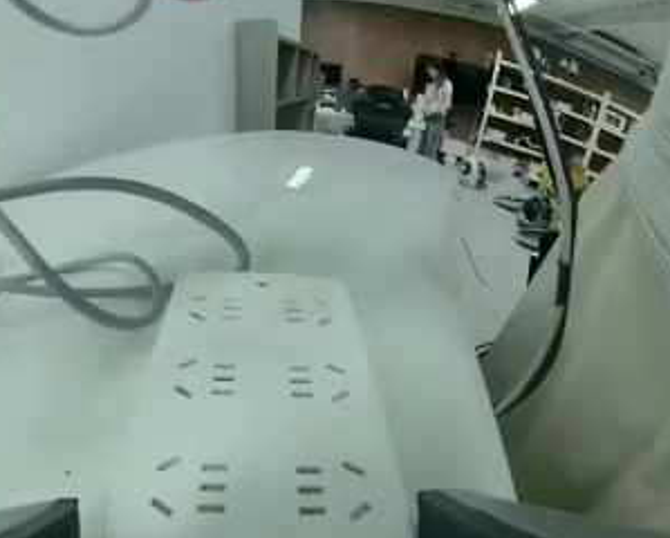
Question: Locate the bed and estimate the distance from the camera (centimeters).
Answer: Bed not visible.

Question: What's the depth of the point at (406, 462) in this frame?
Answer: Approximately 12.6 cm.

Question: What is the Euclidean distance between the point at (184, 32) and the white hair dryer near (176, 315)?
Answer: Not found.

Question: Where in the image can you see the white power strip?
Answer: (249, 467)

